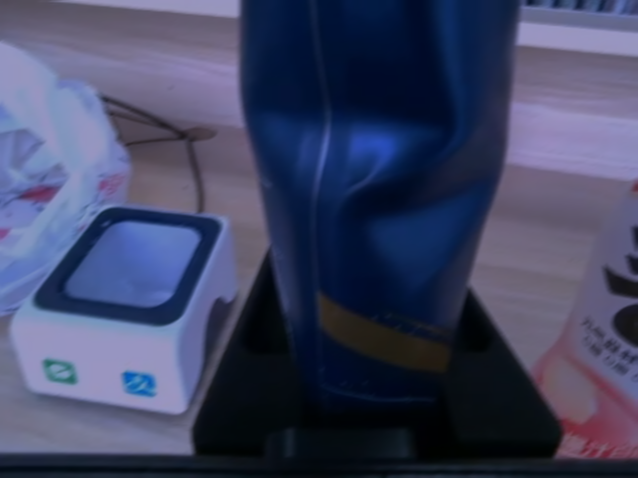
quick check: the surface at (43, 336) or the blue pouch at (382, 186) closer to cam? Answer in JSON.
{"value": "blue pouch at (382, 186)"}

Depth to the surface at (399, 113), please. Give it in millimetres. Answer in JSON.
{"value_mm": 47}

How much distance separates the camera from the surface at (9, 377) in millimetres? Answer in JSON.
{"value_mm": 265}

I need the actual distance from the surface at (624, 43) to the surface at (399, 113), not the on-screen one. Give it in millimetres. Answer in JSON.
{"value_mm": 428}

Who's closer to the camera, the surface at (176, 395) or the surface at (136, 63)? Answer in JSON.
{"value": "surface at (176, 395)"}

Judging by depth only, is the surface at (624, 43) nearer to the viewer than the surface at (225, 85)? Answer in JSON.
{"value": true}

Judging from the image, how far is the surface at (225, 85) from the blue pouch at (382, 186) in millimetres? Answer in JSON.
{"value_mm": 565}

